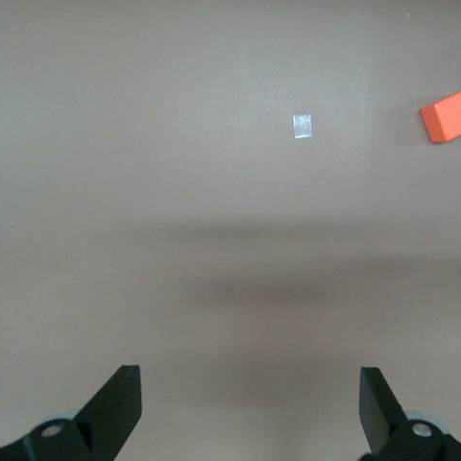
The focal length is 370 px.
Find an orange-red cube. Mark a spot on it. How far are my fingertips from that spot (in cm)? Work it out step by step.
Where the fingertips would meet: pixel (251, 375), depth: about 16.4 cm
Orange-red cube: pixel (454, 115), depth: about 46.6 cm
Forward = object depth - fingertip depth = 46.6 - 16.4 = 30.2 cm
Right of the fingertips: about 23.7 cm
Down from the fingertips: about -21.2 cm
Straight-line distance = sqrt(forward^2 + right^2 + down^2) = sqrt(30.2^2 + 23.7^2 + (-21.2)^2) = 43.9 cm
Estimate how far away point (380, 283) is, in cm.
55.9
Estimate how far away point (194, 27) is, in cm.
48.5
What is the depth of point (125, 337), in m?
0.583
